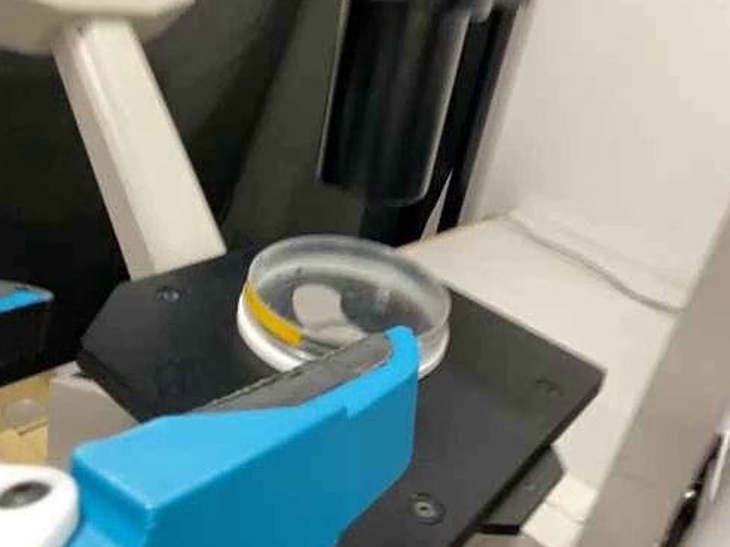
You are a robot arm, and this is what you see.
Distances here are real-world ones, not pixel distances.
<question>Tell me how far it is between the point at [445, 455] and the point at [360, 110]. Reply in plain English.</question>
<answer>It's about 5.1 in.</answer>
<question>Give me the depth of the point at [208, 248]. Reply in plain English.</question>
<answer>It's 14.6 in away.</answer>
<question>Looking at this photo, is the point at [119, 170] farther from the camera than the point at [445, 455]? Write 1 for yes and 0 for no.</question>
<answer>1</answer>
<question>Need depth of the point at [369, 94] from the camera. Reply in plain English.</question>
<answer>About 9.2 in.</answer>
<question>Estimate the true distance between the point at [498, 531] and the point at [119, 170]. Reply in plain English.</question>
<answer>The distance is about 9.7 in.</answer>
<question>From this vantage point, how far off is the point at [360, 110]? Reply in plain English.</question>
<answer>Approximately 9.3 in.</answer>
